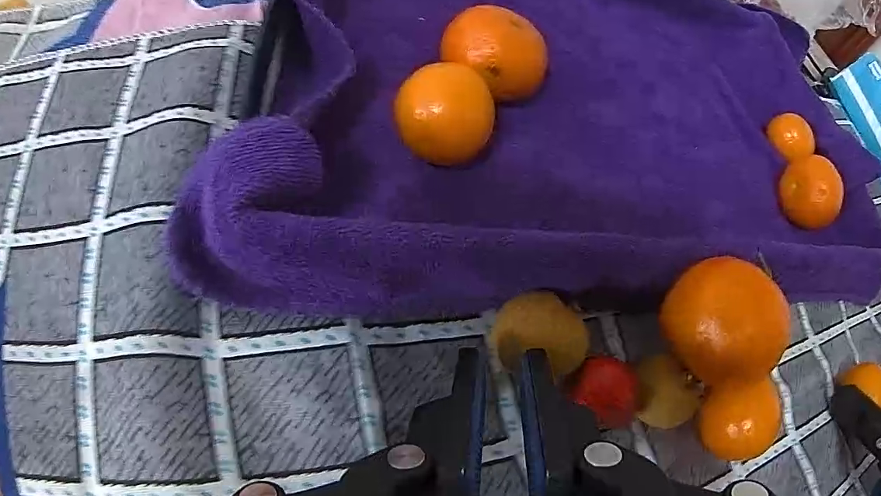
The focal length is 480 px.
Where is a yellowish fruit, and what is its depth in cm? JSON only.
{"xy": [531, 320], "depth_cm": 12.7}
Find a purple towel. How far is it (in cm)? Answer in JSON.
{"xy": [639, 166], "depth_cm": 20.1}
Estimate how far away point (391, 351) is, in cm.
13.0
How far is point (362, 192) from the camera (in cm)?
14.5
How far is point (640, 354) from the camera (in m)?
0.16
